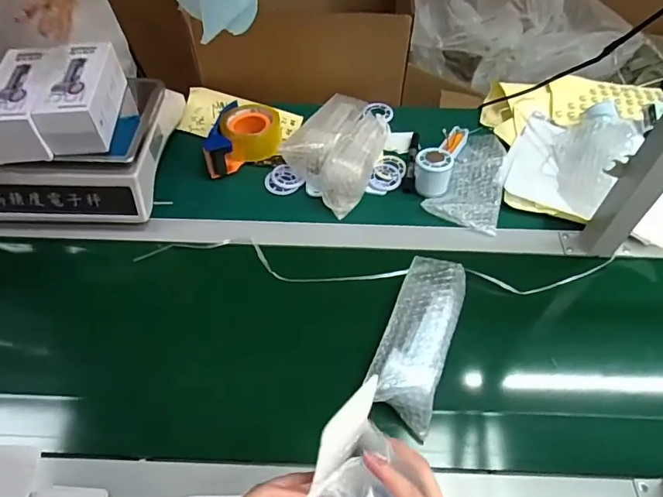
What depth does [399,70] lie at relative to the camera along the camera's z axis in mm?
858

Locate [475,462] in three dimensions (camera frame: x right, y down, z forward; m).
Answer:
(0.185, 0.276, 0.619)

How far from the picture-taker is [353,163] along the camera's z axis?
2.285 ft

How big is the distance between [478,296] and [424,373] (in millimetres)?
400

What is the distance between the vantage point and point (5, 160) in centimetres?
63.8

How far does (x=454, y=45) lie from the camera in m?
1.523

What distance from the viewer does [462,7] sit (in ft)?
4.908

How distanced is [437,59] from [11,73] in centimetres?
135.9

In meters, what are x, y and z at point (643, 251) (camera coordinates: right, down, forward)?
(0.457, 0.004, 0.704)

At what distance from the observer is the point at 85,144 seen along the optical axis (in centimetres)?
64.6

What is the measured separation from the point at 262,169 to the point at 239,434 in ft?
1.411

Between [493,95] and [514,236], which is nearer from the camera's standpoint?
[514,236]

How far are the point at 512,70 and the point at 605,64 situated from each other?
27.7 cm

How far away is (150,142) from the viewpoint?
718 millimetres

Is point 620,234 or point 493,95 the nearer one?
point 620,234

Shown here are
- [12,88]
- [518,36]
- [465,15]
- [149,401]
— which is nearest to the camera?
[12,88]

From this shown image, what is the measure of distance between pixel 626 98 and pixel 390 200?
18.89 inches

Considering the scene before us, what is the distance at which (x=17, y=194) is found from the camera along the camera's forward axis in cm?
68.9

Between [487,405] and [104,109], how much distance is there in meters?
0.826

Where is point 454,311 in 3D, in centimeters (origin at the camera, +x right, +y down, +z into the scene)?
(15.3, 7.9, 59.8)

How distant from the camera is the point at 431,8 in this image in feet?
4.989

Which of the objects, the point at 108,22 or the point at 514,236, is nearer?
the point at 514,236

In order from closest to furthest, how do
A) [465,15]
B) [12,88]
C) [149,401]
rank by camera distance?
[12,88]
[149,401]
[465,15]
